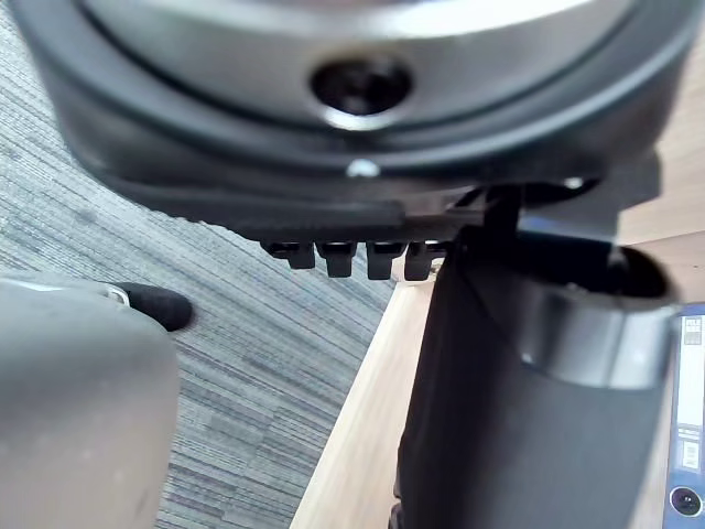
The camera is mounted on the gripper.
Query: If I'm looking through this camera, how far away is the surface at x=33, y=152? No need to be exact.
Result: Somewhere near 0.46 m.
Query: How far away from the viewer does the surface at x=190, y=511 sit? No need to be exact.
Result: About 0.52 m.
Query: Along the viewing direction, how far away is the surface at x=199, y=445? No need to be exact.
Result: The depth is 0.54 m.
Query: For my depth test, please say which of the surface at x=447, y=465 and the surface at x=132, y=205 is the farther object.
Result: The more distant is the surface at x=132, y=205.
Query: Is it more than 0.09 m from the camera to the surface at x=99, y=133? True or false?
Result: false
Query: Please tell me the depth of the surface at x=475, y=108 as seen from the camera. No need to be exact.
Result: Roughly 0.04 m from the viewpoint.
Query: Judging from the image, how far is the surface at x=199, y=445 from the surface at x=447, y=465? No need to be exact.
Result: It's about 0.61 m.
